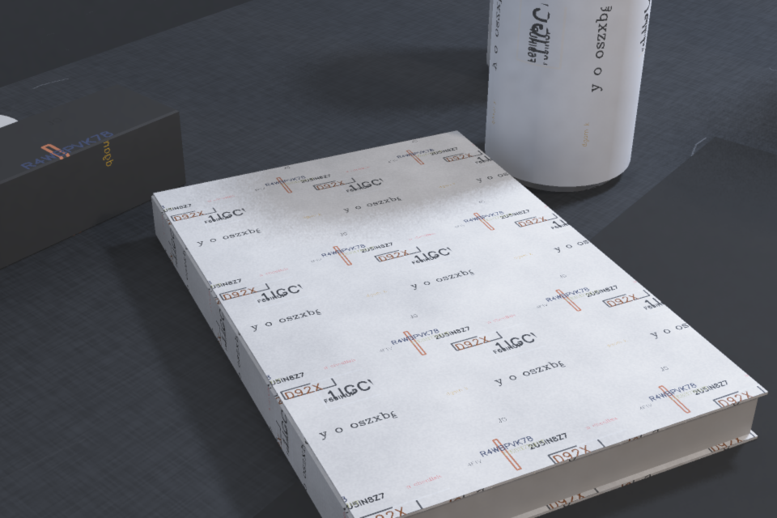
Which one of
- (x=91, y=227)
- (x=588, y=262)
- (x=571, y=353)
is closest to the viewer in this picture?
(x=571, y=353)

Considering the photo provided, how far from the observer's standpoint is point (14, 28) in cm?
280.7

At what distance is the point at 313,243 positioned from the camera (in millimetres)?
436

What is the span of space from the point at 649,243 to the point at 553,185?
5.3cm

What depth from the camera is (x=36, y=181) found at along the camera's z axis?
17.81 inches

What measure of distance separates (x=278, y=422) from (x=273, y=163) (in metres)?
0.20

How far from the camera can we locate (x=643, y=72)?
24.72 inches

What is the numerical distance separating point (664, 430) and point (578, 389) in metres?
0.03

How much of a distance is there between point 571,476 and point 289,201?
17.6 cm

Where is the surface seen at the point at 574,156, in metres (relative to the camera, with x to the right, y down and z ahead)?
(0.080, -0.044, 0.497)

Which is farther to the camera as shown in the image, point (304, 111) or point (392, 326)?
point (304, 111)

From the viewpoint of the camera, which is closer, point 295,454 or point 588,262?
point 295,454

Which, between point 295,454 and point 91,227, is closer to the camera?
point 295,454

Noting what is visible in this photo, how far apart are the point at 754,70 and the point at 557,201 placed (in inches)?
7.65

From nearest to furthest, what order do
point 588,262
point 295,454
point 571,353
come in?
point 295,454
point 571,353
point 588,262

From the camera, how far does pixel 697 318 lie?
429mm

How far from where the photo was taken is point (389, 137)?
55.8 centimetres

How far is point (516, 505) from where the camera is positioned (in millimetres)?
338

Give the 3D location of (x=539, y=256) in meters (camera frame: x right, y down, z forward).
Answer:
(0.056, -0.001, 0.428)

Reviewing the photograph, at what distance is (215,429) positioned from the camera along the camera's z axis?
37.5 cm

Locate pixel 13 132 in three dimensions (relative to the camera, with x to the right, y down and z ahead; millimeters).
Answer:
(-155, -52, 476)

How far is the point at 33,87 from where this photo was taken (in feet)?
1.99

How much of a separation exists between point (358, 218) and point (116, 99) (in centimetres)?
13.1
